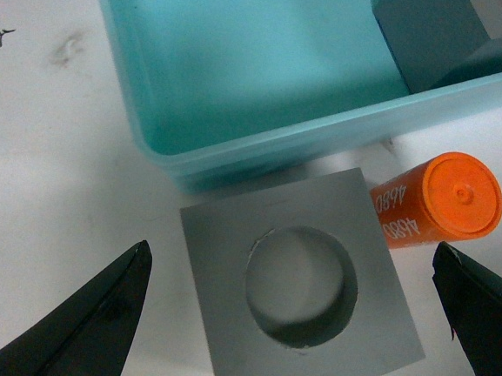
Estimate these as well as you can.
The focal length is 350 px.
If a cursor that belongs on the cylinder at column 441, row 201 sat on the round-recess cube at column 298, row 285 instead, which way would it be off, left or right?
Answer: left
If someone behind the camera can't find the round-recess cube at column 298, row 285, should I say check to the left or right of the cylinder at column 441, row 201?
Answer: left
